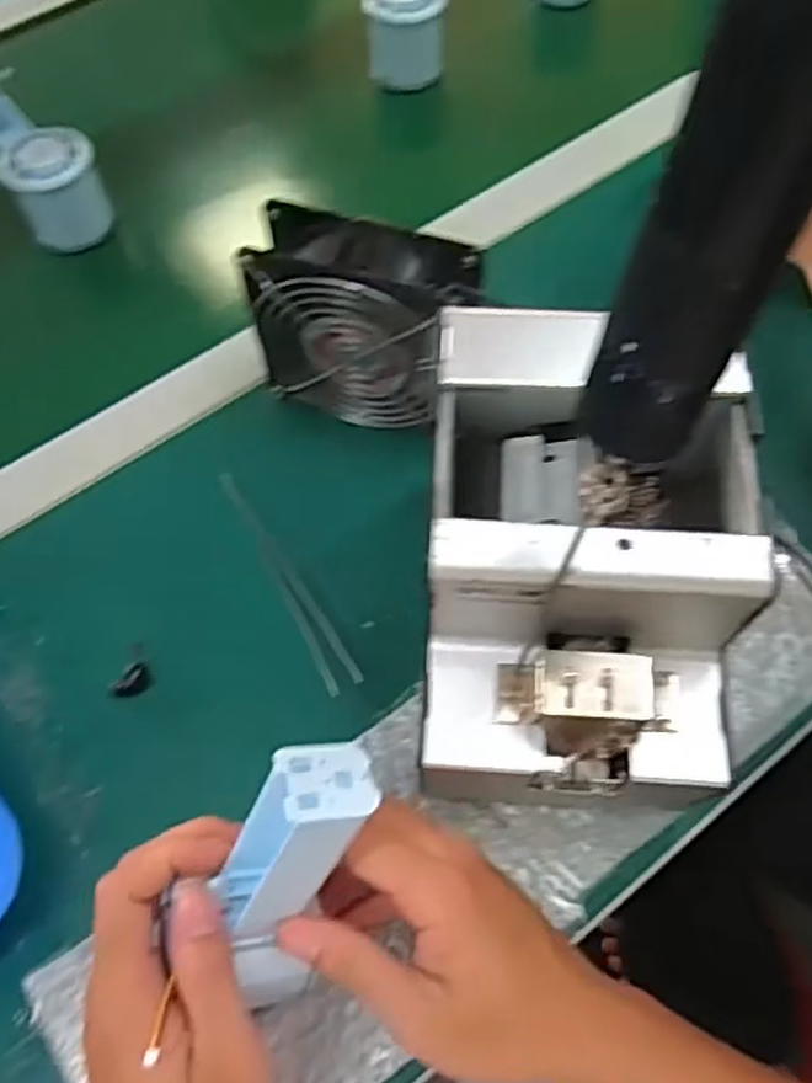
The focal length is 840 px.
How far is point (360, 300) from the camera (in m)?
0.431
